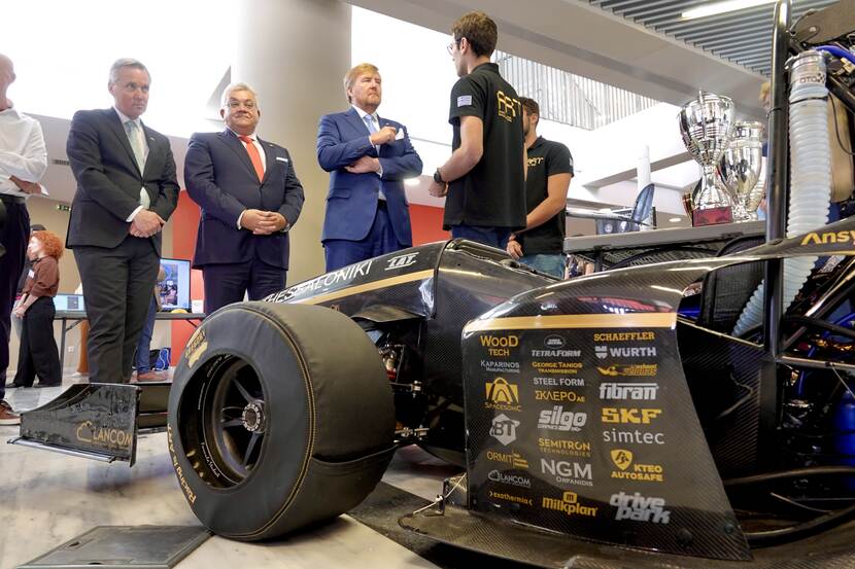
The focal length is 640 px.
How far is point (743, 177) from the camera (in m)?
2.43
